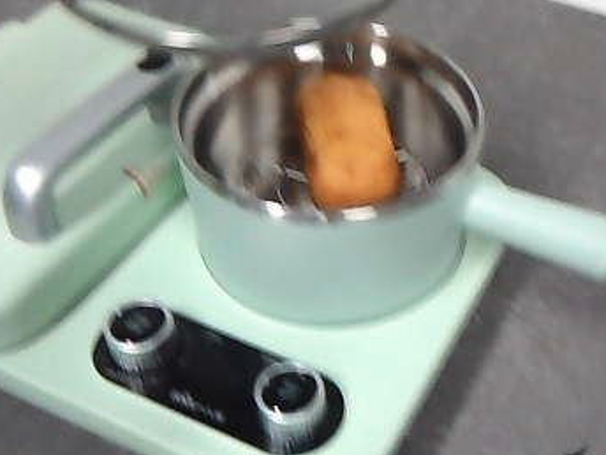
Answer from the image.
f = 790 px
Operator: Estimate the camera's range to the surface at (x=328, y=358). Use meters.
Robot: 0.405
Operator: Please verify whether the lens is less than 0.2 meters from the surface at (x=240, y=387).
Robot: No
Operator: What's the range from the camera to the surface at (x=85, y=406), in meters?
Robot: 0.391
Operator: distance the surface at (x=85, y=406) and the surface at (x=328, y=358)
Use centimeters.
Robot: 11.8
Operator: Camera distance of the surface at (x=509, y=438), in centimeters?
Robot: 42.7
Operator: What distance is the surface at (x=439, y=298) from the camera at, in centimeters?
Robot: 42.9
